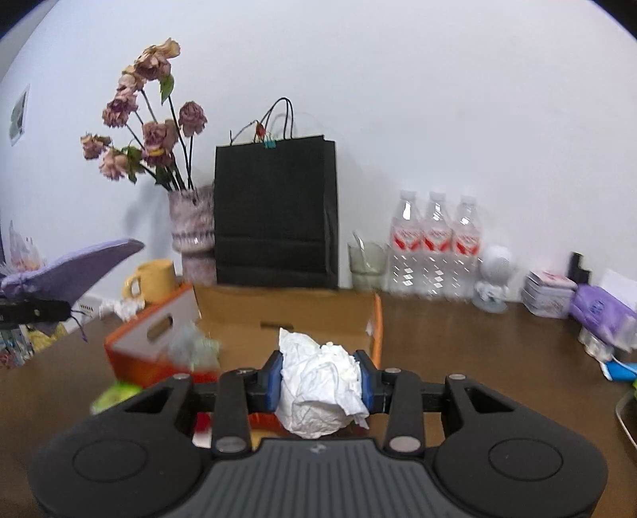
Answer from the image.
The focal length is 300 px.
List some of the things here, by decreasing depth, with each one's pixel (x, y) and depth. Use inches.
flower vase: [192, 216]; 23.9 in
clear drinking glass: [368, 266]; 23.7 in
yellow mug: [155, 280]; 23.0 in
clear plastic water bottle: [405, 240]; 22.2 in
black paper bag: [276, 211]; 22.0 in
clear plastic water bottle: [437, 231]; 21.4 in
clear plastic water bottle: [466, 226]; 20.8 in
orange cardboard box: [246, 322]; 19.8 in
pink dried flower: [93, 146]; 19.8 in
pink dried flower: [114, 165]; 19.1 in
pink dried flower: [192, 120]; 18.5 in
pink dried flower: [160, 138]; 18.4 in
pink dried flower: [116, 113]; 18.4 in
pink dried flower: [129, 79]; 16.3 in

